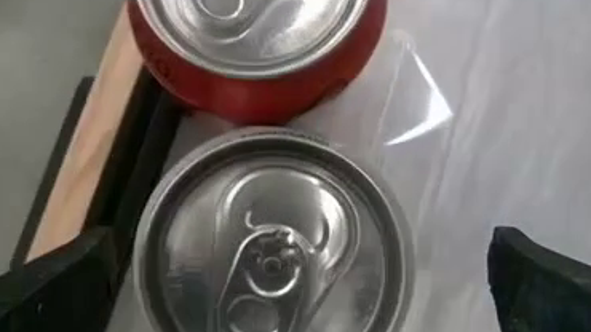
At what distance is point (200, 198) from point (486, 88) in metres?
0.171

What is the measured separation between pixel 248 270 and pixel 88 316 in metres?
0.030

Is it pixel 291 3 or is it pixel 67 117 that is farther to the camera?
pixel 67 117

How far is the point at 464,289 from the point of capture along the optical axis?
0.225m

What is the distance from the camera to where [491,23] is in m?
0.240

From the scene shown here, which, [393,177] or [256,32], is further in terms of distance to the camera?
[393,177]

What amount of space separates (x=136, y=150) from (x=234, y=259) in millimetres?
135

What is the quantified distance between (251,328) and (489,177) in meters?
0.163

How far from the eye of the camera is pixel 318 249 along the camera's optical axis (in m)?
0.101

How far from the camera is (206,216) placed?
10.5 cm

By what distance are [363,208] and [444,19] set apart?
0.537 ft

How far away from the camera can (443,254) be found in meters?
0.226

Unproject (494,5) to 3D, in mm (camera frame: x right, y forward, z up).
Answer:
(89, 241, 73)

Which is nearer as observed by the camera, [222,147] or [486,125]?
[222,147]

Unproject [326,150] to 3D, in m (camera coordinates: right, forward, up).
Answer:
(0.006, 0.105, 0.003)

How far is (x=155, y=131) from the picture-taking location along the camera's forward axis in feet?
0.729

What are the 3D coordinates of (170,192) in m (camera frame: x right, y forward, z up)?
(-0.026, 0.106, -0.005)

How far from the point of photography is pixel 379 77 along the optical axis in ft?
0.769

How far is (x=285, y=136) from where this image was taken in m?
0.106

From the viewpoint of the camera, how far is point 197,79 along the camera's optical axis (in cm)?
11.1

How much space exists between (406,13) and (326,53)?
0.149 meters
